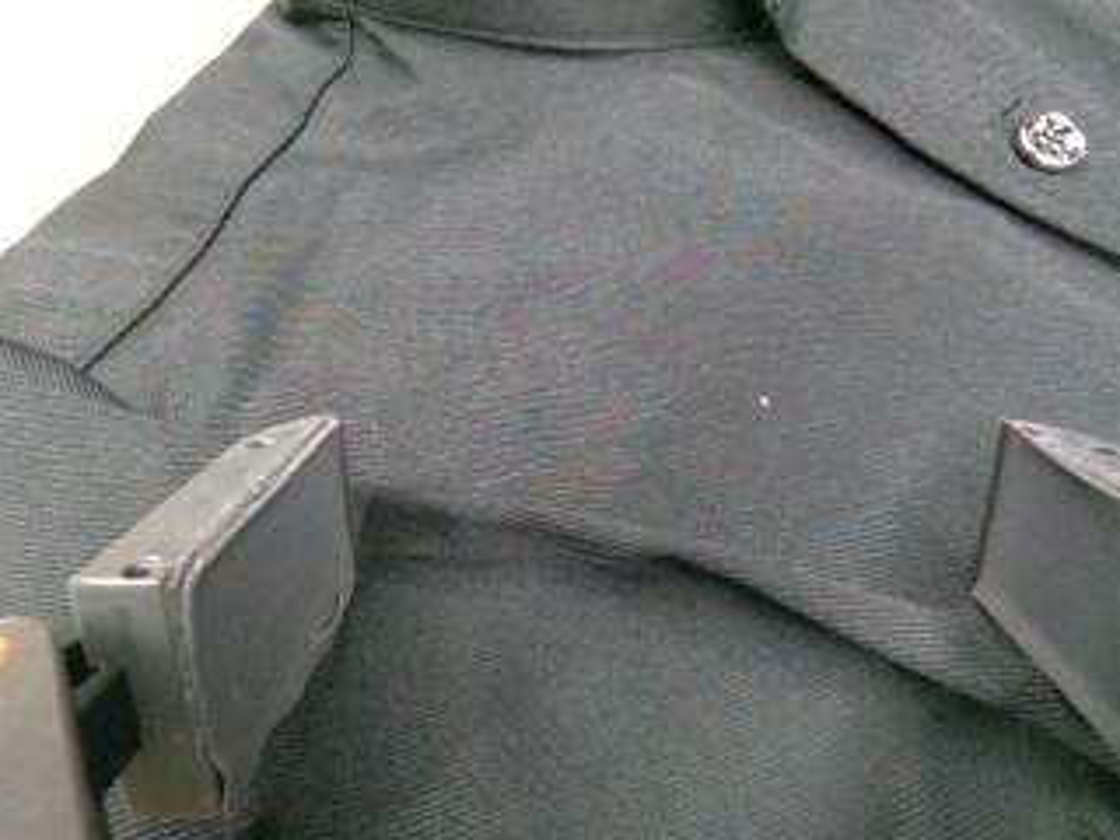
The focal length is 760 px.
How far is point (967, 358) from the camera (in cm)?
11.2
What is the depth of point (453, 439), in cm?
9.7
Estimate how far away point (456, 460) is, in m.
0.096
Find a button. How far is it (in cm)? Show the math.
Position in the image: (1055, 141)
Endpoints: (1028, 120), (1075, 167)
Apparent span = sqrt((1075 - 1028)**2 + (167 - 120)**2) = 66 px
Physical span ~ 1.2 cm
Depth = focal length * physical span / apparent span = 760 * 1.2 / 66 = 13.8 cm
